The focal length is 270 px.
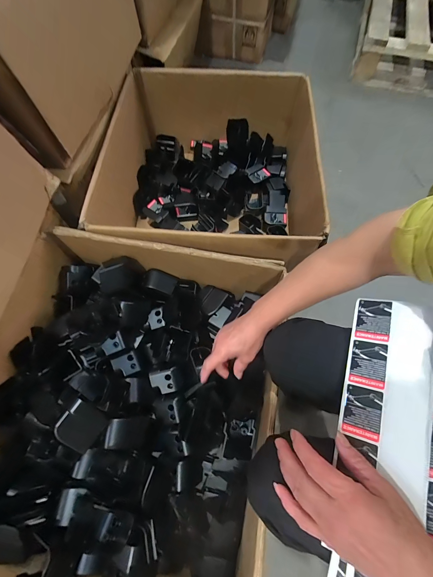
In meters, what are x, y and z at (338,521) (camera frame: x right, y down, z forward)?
(0.102, 0.196, 0.224)

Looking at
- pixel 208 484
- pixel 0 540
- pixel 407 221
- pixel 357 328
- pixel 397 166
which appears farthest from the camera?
pixel 397 166

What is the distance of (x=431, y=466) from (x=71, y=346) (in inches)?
25.38

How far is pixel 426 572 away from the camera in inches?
7.66

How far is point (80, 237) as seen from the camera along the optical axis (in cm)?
56.7

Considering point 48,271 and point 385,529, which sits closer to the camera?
point 385,529

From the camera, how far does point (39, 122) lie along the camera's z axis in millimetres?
531

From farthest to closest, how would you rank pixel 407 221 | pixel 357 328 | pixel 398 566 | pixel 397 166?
pixel 397 166 → pixel 357 328 → pixel 407 221 → pixel 398 566

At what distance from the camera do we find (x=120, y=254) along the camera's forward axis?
604 millimetres

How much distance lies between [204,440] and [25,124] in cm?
71.9

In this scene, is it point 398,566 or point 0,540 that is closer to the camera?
point 398,566

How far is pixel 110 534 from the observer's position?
0.431 meters

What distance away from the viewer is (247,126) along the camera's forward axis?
934mm

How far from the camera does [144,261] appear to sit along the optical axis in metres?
0.619

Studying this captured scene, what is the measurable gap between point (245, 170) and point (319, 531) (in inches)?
36.95

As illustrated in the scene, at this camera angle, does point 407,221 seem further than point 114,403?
No

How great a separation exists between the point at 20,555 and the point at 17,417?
224 mm

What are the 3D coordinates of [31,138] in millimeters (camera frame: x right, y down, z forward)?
(-386, -314, 555)

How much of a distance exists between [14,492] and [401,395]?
2.167 feet

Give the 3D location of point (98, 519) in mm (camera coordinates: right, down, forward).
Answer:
(-199, 390, 449)

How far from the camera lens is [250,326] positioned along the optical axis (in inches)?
15.51

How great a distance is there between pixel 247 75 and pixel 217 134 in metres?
0.228

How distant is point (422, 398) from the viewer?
27.3 centimetres
